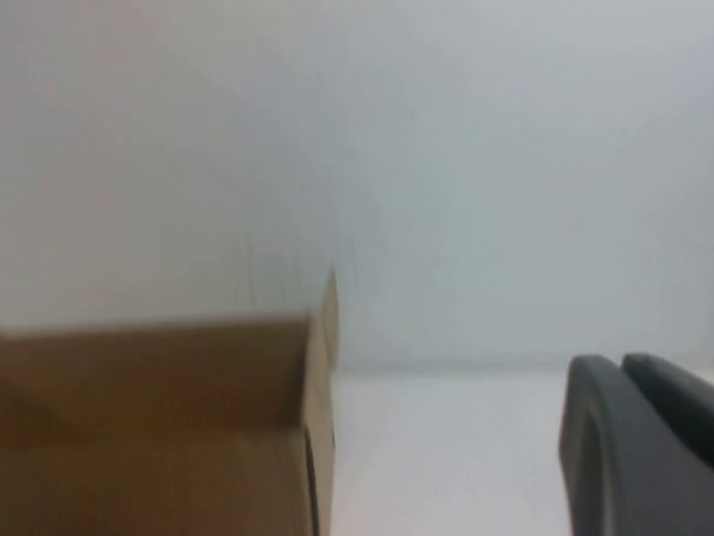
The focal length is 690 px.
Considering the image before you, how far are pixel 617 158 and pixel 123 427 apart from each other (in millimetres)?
483

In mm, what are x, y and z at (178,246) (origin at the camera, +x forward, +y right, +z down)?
(653, -168, -21)

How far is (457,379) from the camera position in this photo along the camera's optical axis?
665 mm

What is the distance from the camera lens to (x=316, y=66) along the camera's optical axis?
0.583m

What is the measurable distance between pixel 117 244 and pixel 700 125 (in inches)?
20.71

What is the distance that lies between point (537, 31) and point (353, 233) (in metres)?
0.227

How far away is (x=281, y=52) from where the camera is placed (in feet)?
1.905

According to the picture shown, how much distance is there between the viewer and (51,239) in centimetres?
65.8

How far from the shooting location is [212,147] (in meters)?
0.615

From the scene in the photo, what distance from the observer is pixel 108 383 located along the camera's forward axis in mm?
590

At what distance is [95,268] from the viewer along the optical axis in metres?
0.667

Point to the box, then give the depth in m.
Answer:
(146, 427), 0.598 m

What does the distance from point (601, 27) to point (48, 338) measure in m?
0.517

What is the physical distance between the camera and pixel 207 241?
0.649 m

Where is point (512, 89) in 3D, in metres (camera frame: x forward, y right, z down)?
(0.585, 0.129, -0.148)
